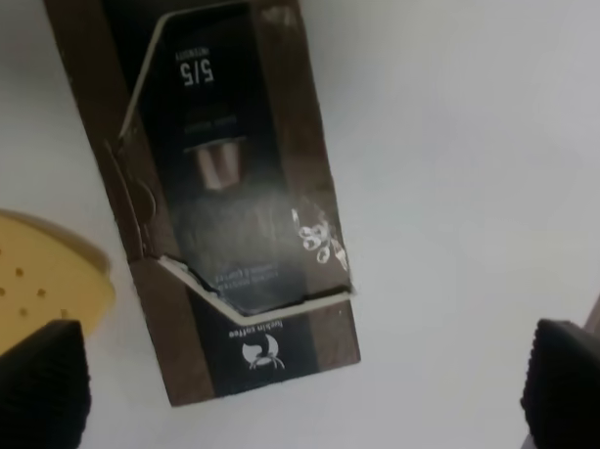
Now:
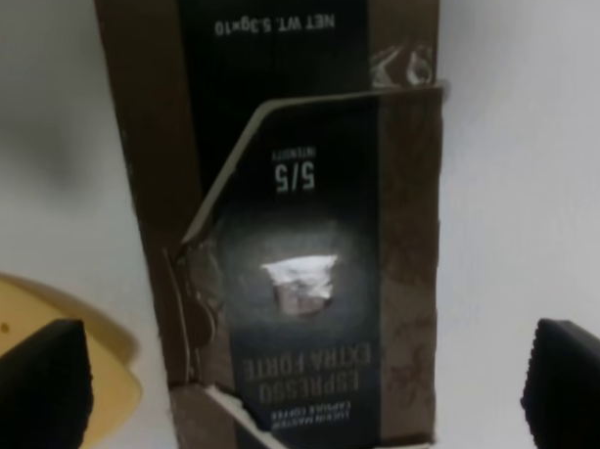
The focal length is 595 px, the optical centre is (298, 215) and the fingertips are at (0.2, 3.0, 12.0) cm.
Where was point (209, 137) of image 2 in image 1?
[126, 46]
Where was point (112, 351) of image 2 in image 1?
[88, 261]
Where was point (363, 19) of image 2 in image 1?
out of view
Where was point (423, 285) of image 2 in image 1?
[316, 155]
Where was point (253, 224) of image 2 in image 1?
[172, 115]
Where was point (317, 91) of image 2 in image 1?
[200, 2]
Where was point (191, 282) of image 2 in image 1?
[131, 167]
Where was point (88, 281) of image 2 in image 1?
[61, 206]
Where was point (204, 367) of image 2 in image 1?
[153, 240]
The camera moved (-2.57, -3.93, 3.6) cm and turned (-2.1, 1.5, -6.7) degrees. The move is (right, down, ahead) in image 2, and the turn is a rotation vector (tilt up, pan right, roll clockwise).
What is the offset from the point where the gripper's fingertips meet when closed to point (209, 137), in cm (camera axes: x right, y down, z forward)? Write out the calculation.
In image 1: (126, 46)
Lens distortion: small
Without the rotation = (126, 46) rotated by (2.1, -1.5, 6.7) degrees = (130, 1)
Shift in y = 1 - 137 = -136 px
Pixels from centre = 1 - 215 = -214 px
Depth = (focal length * move down - pixels from centre * move ahead) / shift = (595 * (-3.93) - (-214) * 3.6) / (-136) = (-2338.35 - (-770.4)) / (-136) = -1567.95 / (-136) = 11.5 cm
Right of the camera = (x - centre x) * depth / focal length = (209 - 298) * 11.5 / 595 = -1.7 cm
Down from the camera = (y - centre y) * depth / focal length = (137 - 215) * 11.5 / 595 = -1.5 cm
From the fingertips = (right, down, depth) - fingertips = (-1.7, -1.5, 11.5) - (0.2, 3.0, 12.0) = (-1.9, -4.5, -0.5) cm
If I closed now, would that point be between the fingertips? no
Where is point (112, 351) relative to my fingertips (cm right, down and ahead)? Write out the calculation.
In image 1: (88, 261)
Lens distortion: small
Without the rotation = (88, 261) rotated by (2.1, -1.5, 6.7) degrees = (68, 214)
Shift in y = 214 - 351 = -137 px
Pixels from centre = 214 - 215 = -1 px
Depth = (focal length * move down - pixels from centre * move ahead) / shift = (595 * (-3.93) - (-1) * 3.6) / (-137) = (-2338.35 - (-3.6)) / (-137) = -2334.75 / (-137) = 17.0 cm
Right of the camera = (x - centre x) * depth / focal length = (112 - 298) * 17.0 / 595 = -5.3 cm
Down from the camera = (y - centre y) * depth / focal length = (351 - 215) * 17.0 / 595 = 3.9 cm
From the fingertips = (right, down, depth) - fingertips = (-5.3, 3.9, 17.0) - (0.2, 3.0, 12.0) = (-5.5, 0.9, 5.0) cm
If I closed now, would that point be between the fingertips? no
